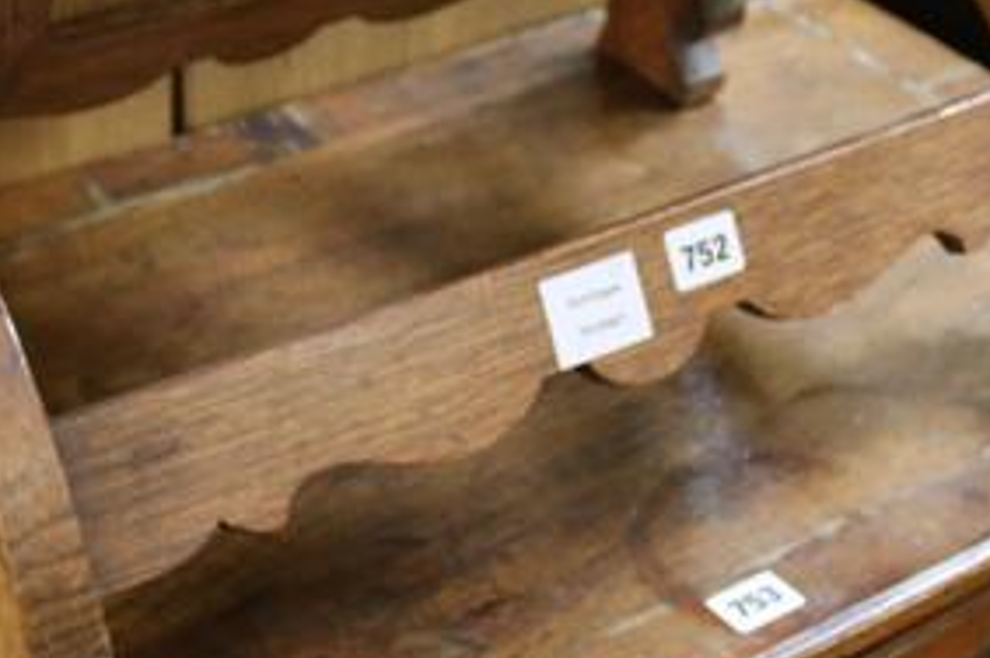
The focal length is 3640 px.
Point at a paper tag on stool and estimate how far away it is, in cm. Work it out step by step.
Position in the image: (596, 309)
Edge pixels: (554, 344), (638, 278)
Size in the image = sqrt((638 - 554)^2 + (344 - 278)^2) = 107 px
Real size ≈ 3.7 cm
Distance from the camera = focal length * real size / size in the image = 3640 * 3.7 / 107 = 125.9 cm
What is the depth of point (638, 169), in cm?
157.0
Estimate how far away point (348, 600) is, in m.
1.304
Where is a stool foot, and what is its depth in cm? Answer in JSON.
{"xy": [8, 523], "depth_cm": 114.0}
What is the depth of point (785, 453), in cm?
139.7
